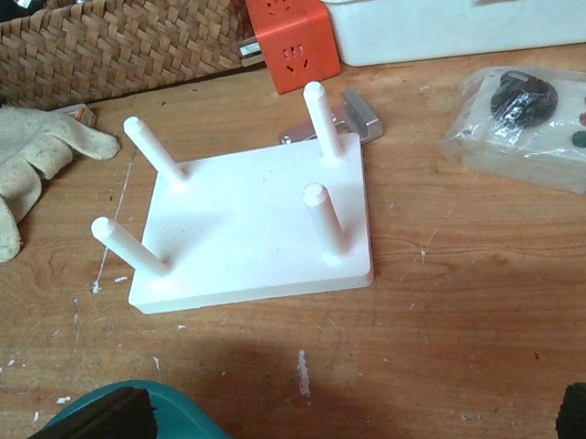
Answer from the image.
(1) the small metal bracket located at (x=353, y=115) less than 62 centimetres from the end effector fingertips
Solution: Yes
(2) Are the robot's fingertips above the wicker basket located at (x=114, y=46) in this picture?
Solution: No
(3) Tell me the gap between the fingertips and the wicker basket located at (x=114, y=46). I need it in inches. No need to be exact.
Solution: 16 inches
